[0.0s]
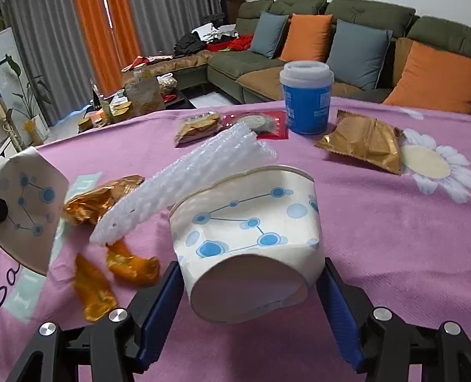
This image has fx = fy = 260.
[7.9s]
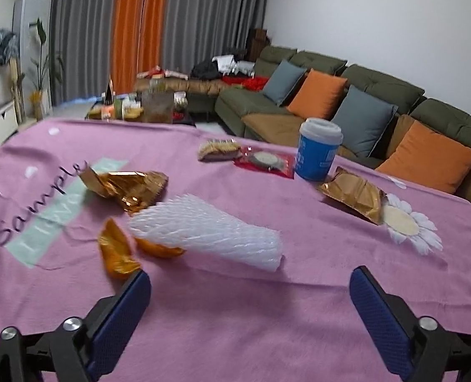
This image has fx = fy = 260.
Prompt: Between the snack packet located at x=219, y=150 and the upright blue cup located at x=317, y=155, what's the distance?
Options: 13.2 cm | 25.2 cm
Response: 13.2 cm

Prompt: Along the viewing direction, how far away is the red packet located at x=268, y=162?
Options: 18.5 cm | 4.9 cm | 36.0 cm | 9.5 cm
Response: 36.0 cm

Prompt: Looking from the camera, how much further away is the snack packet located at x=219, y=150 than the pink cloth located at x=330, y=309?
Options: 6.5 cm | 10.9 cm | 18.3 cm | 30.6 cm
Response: 18.3 cm

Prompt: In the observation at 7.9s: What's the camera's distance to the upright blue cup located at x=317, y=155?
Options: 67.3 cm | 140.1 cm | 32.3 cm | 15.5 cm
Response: 32.3 cm

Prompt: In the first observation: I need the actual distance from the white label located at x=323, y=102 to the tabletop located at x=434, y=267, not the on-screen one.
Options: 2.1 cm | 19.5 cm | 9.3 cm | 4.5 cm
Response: 19.5 cm

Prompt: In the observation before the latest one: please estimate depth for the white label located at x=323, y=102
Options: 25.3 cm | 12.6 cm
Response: 25.3 cm

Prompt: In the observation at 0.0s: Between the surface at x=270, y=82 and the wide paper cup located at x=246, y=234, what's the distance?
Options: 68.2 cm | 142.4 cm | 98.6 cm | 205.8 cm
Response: 142.4 cm

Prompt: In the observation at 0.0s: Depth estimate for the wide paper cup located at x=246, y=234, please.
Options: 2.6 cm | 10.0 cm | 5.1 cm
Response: 10.0 cm

